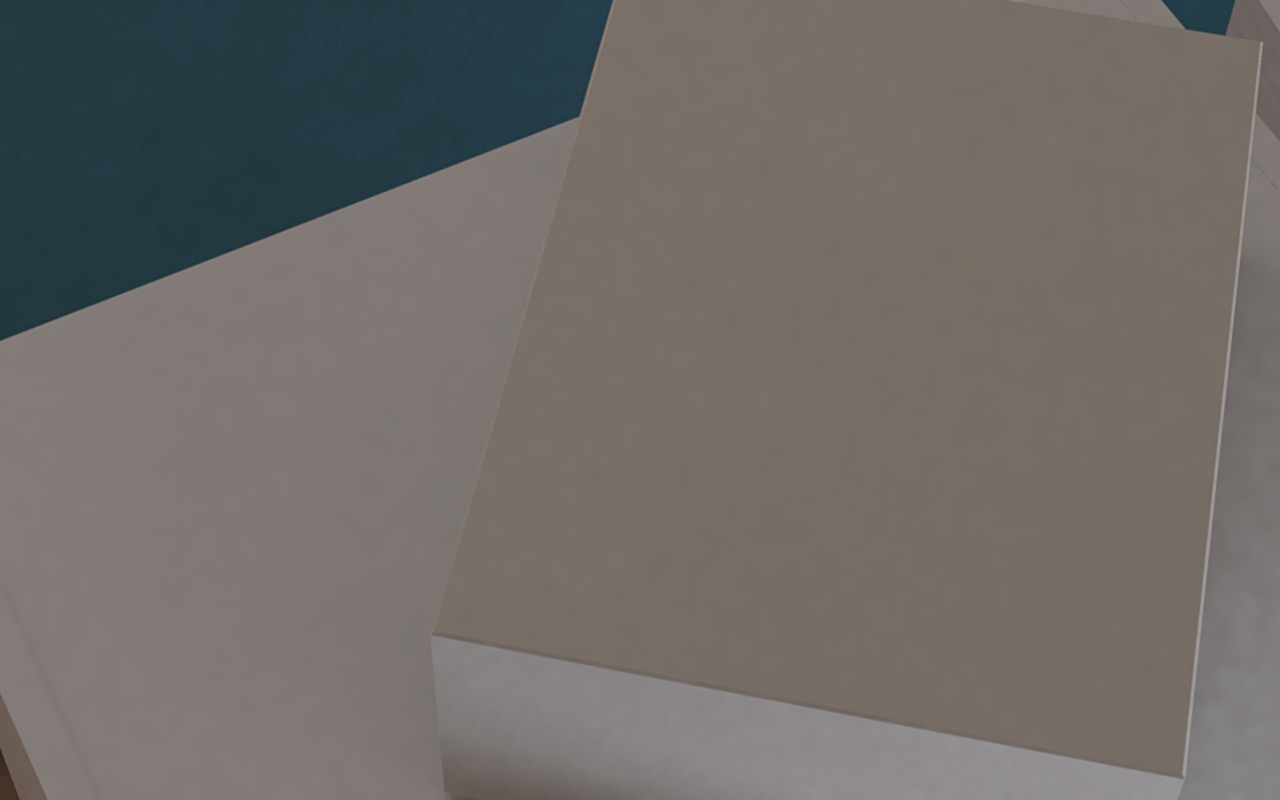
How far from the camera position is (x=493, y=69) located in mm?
2671

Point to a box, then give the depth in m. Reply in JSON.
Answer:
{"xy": [859, 414], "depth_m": 0.655}

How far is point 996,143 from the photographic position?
0.703 m

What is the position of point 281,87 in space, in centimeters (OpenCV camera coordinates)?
(-34.5, -30.0, 265.3)

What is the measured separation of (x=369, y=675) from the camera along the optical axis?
2.308 ft

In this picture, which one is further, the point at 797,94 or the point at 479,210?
the point at 479,210

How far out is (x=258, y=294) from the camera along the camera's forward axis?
0.771 metres

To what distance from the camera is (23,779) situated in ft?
2.667

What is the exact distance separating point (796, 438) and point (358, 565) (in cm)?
13.6

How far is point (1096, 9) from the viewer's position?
2.748 ft

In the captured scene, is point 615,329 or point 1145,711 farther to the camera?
point 615,329

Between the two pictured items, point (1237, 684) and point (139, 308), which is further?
point (139, 308)

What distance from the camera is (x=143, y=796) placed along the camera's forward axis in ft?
2.242

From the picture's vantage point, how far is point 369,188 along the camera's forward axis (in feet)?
8.480

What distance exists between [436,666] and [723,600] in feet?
0.222

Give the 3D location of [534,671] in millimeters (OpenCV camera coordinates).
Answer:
(-24, 61, 624)

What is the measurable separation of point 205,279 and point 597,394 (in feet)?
0.542

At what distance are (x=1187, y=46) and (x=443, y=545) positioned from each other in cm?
23.5
